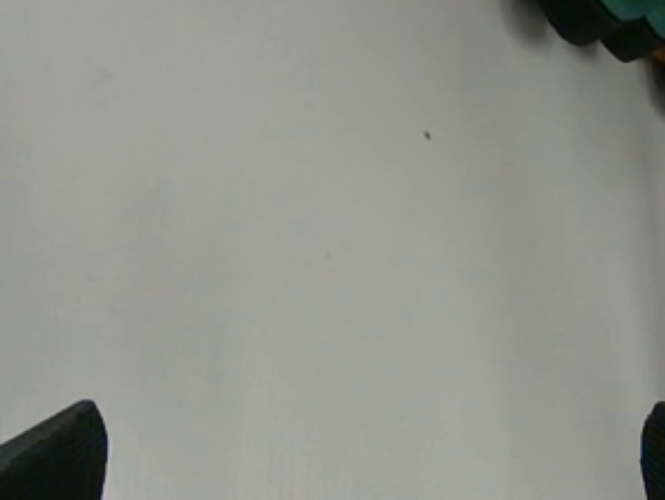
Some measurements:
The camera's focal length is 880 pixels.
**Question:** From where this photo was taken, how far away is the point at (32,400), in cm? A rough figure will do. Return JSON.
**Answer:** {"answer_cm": 33}

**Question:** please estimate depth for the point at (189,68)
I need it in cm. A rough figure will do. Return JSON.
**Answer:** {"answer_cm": 41}

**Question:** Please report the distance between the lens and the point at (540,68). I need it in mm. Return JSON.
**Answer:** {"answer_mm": 631}

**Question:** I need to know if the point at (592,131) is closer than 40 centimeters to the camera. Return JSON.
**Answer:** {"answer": false}

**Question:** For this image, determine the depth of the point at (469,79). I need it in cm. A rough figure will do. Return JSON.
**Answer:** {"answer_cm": 57}

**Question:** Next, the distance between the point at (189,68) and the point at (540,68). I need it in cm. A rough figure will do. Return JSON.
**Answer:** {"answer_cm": 31}

